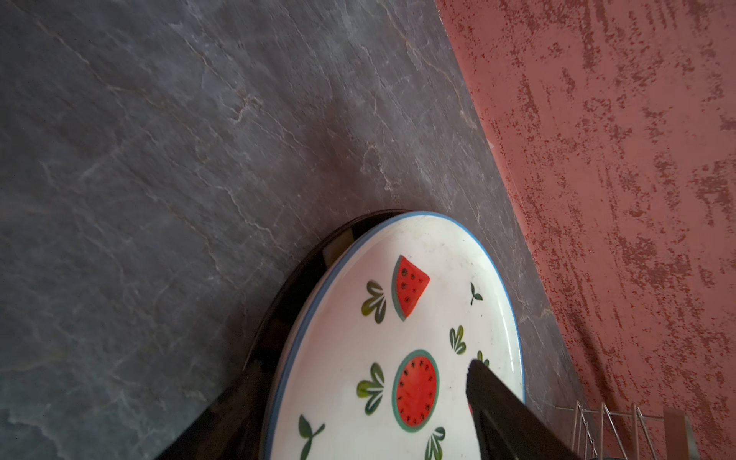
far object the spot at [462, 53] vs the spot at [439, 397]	spot at [462, 53]
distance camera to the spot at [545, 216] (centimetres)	36.1
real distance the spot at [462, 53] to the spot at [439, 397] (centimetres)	36.8
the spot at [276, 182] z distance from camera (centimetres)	15.0
